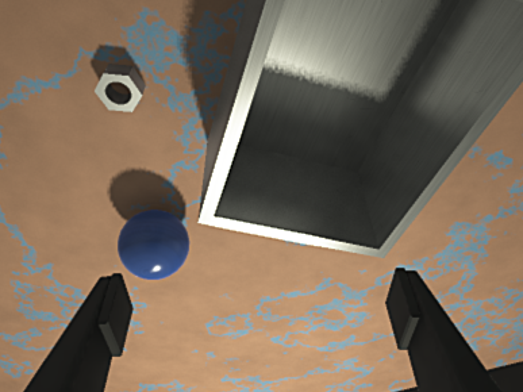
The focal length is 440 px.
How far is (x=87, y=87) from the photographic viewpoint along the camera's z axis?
0.953 ft

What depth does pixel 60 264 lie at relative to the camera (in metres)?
0.414

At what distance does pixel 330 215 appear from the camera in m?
0.293

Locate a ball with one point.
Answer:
[153,244]

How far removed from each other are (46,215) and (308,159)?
225 millimetres

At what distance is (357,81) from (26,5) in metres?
0.204

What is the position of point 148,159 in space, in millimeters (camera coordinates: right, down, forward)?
(-85, -28, 332)

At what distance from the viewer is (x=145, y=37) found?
0.269 metres

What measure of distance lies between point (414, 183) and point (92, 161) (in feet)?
0.760

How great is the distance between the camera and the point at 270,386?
0.611m

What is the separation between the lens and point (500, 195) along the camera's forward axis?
366mm

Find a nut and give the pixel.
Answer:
(115,96)

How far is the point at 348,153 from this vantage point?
328 millimetres

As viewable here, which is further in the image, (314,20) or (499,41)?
(314,20)

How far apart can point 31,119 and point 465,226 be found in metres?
0.363

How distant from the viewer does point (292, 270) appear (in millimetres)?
430

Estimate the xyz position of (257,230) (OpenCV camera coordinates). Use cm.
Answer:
(-0.2, 2.1, 26.8)

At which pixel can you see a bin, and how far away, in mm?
[366,90], 293 mm
